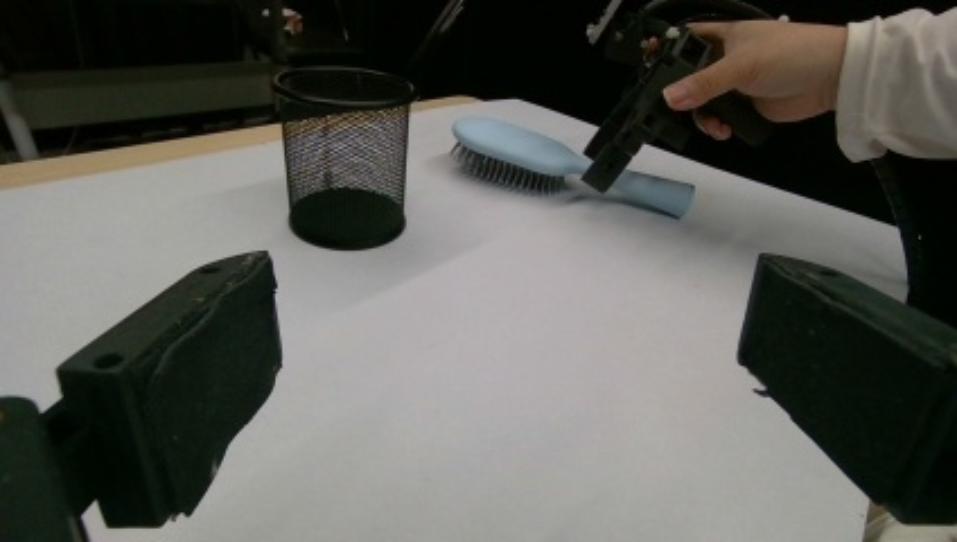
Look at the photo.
How wide is the cup seen at [344, 107] from the gripper's point of view?
Options: 35mm | 16mm | 159mm | 74mm
Answer:
74mm
Tell me how long the cup seen at [344, 107] is, end to end.
Options: 128mm | 211mm | 349mm
Answer:
128mm
Can you tell me whether the cup seen at [344, 107] or the brush handle seen at [655, 193] is closer to the camera?
Options: the brush handle | the cup
Answer:
the cup
